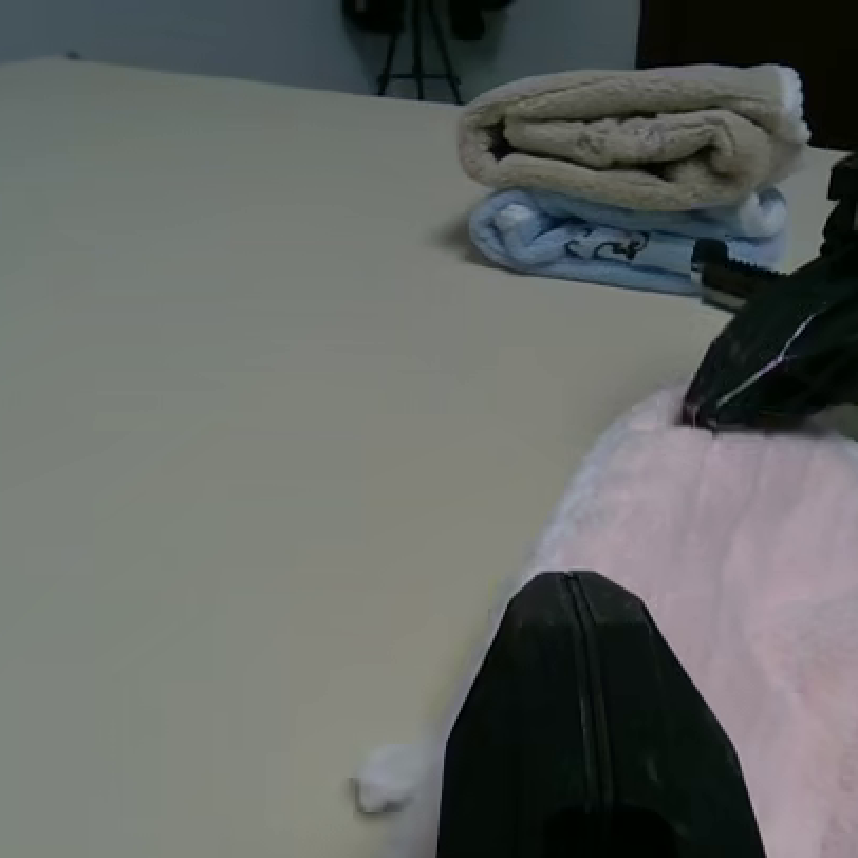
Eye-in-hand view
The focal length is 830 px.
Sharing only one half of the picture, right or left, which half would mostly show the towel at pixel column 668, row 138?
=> Right.
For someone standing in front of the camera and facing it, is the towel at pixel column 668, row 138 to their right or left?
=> Left.
